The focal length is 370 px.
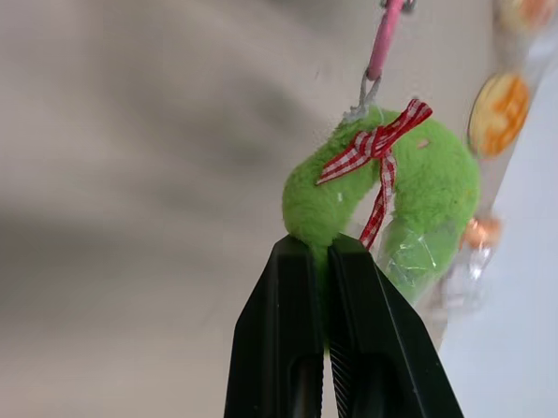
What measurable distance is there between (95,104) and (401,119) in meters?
0.118

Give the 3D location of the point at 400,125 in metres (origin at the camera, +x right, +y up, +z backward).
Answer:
(0.031, 0.021, -0.093)

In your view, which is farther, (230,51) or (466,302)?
(466,302)

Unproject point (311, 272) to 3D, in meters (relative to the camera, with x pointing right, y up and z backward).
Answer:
(0.006, -0.013, -0.074)

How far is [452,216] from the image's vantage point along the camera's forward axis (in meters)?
0.111

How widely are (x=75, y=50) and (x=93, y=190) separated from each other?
5.5 cm

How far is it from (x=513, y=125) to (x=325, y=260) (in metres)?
0.456

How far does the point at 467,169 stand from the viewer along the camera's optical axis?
0.111 m

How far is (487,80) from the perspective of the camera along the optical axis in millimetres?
405

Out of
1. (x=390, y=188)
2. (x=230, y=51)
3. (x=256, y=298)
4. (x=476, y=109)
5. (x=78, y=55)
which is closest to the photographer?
(x=256, y=298)

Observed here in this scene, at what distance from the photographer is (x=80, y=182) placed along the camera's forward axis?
0.493ft

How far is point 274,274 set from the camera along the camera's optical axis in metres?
0.074

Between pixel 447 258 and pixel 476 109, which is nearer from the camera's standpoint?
pixel 447 258

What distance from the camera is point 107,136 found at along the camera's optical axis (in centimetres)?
15.2

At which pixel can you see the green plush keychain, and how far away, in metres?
[432, 180], 0.107 metres

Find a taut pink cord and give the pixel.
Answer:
[386, 36]

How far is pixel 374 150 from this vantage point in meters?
0.093

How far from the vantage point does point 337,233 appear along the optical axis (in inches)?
3.43

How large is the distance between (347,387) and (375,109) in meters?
0.066
